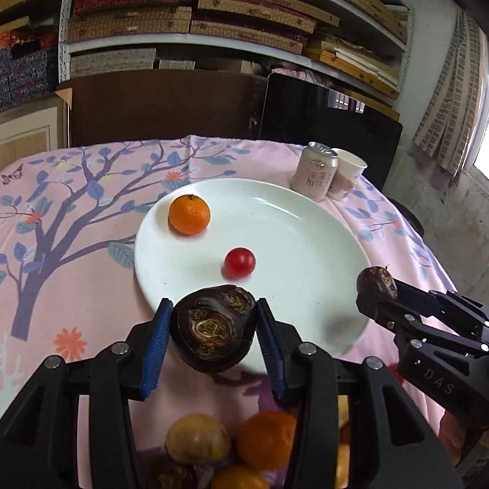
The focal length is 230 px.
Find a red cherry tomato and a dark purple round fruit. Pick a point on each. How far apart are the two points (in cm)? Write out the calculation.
Red cherry tomato: at (239, 263), depth ≈ 21.4 cm
Dark purple round fruit: at (214, 332), depth ≈ 10.2 cm
Gap across the image ≈ 3.5 cm
Depth gap = 21.4 - 10.2 = 11.2 cm
Straight-line distance = √(gap across the image² + depth gap²) = √(3.5² + 11.2²) = 11.7 cm
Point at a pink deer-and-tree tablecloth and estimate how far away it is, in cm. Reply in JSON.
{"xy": [28, 263], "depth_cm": 20.6}
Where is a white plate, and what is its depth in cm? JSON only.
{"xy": [306, 240], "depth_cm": 28.5}
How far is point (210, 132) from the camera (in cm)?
98.2
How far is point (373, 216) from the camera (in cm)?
35.7
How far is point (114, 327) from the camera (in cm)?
18.0
